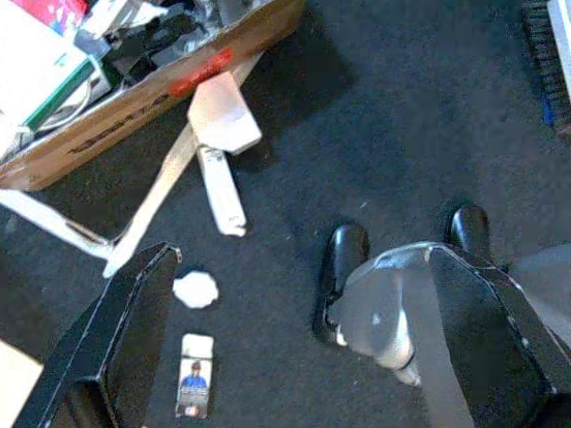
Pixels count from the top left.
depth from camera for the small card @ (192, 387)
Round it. 65 centimeters.
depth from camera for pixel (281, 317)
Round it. 67 centimeters.
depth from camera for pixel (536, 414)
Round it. 7 centimeters.
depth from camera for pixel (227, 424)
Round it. 68 centimeters.
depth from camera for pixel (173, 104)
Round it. 61 centimeters.
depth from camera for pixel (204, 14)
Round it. 56 centimeters.
